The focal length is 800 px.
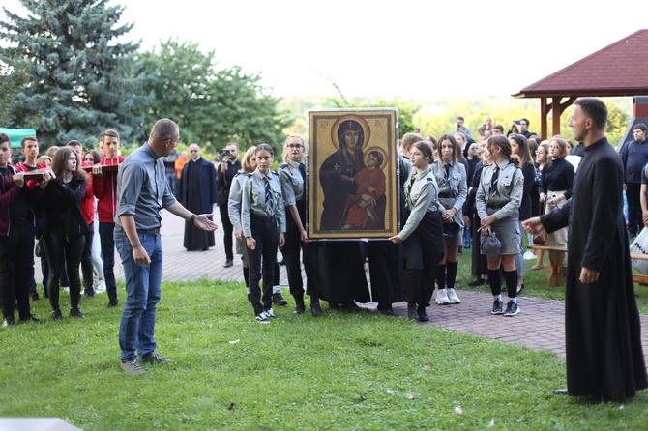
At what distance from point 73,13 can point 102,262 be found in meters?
28.1

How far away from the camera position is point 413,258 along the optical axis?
930 centimetres

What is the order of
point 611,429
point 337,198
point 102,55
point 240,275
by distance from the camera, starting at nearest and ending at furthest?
point 611,429
point 337,198
point 240,275
point 102,55

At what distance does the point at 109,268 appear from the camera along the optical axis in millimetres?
10609

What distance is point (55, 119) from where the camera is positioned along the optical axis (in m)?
36.4

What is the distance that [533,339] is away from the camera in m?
8.30

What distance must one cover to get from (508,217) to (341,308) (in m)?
2.34

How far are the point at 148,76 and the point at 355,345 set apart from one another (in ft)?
113

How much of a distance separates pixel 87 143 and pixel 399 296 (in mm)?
29832

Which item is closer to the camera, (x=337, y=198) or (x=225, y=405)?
(x=225, y=405)

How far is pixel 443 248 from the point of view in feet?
31.4

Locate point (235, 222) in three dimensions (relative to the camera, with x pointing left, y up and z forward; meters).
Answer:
(1.04, -0.09, 9.41)

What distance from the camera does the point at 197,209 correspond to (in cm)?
1673

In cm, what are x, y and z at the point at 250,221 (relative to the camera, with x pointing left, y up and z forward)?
(86, -7, 927)

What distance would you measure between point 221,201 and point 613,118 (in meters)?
16.4

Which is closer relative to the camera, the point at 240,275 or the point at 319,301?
the point at 319,301

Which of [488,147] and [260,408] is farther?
[488,147]

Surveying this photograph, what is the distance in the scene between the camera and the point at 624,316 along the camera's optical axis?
19.5 ft

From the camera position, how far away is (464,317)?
958 cm

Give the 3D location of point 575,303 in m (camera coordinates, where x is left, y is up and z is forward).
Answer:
(-1.91, -0.67, 6.06)

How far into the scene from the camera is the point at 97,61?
37281mm

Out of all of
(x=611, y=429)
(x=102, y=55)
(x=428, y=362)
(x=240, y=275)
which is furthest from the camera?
(x=102, y=55)

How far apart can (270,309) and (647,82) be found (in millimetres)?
15035
